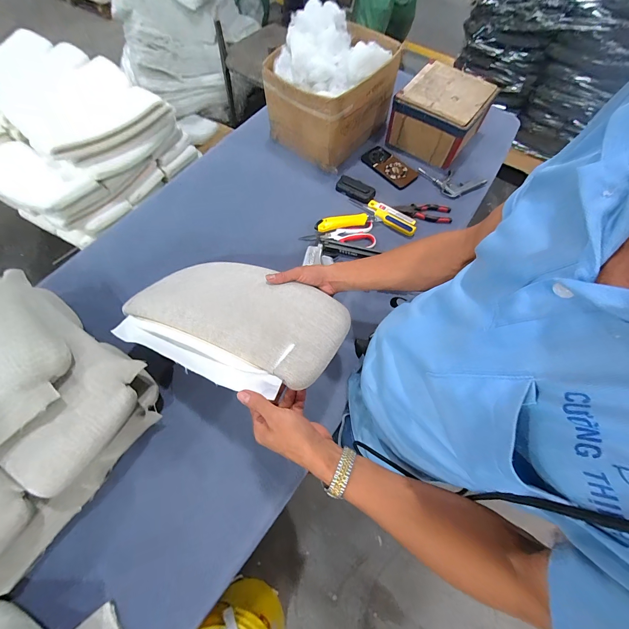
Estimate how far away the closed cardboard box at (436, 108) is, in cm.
80.9
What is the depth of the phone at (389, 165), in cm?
81.8
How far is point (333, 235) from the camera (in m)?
0.715
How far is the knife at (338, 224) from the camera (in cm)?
73.9
